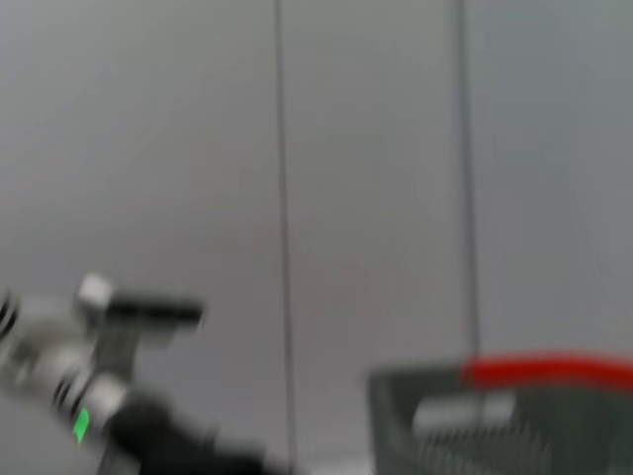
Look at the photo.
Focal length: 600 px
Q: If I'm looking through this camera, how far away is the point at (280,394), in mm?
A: Roughly 838 mm.
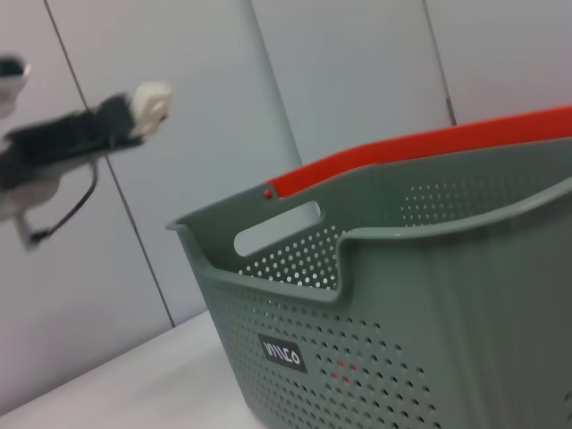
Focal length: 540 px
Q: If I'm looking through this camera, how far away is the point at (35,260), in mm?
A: Roughly 765 mm.
